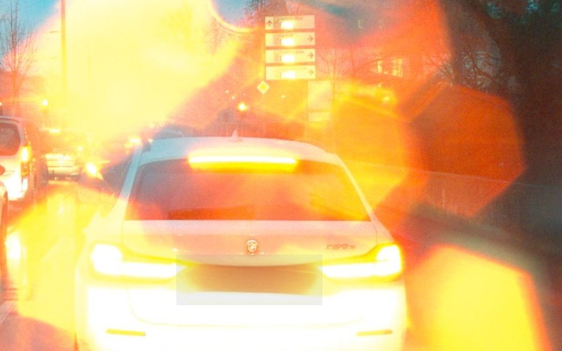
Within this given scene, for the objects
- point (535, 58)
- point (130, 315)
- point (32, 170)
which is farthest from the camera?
point (32, 170)

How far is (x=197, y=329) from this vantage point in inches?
195

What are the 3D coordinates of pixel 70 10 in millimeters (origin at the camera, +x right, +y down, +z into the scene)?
(-12632, -9411, 59700)

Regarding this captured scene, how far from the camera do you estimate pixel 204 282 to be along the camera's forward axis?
4.96 meters

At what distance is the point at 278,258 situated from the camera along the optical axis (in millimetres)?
5032

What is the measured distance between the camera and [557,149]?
1606 cm

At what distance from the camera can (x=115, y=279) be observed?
16.2 ft

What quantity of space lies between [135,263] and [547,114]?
1303cm

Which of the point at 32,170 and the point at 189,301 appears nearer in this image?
the point at 189,301

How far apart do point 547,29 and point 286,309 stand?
433 inches

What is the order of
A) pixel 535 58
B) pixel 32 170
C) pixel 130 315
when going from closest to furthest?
pixel 130 315, pixel 535 58, pixel 32 170

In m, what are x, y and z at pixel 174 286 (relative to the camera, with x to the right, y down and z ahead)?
(-0.52, 0.52, 4.95)

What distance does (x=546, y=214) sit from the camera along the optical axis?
1257cm

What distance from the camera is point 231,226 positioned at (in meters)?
5.01

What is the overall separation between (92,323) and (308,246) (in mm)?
1153

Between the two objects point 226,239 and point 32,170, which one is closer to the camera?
point 226,239

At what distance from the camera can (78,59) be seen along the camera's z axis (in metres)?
60.0

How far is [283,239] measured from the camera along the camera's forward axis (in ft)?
16.5

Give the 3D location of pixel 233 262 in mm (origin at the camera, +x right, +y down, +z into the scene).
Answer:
(-235, 407, 4999)

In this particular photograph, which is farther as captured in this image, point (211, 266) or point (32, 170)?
point (32, 170)

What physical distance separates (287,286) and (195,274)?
45 centimetres

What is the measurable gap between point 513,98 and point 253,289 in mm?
14282

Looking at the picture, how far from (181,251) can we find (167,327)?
0.36m
